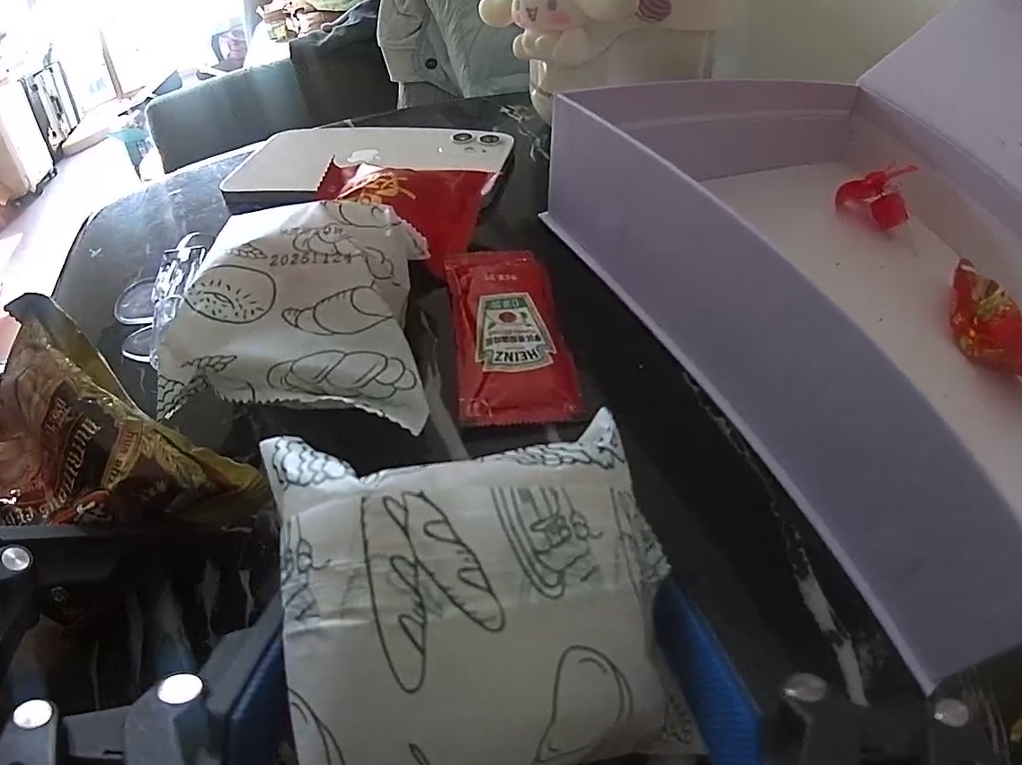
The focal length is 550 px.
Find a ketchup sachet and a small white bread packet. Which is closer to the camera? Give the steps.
Ketchup sachet: at (514, 338), depth ~ 17.4 cm
Small white bread packet: at (469, 617), depth ~ 8.3 cm
Depths: 8.3 < 17.4
Closer: small white bread packet
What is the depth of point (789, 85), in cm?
21.1
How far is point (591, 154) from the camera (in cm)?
17.2
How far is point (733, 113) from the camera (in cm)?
21.3
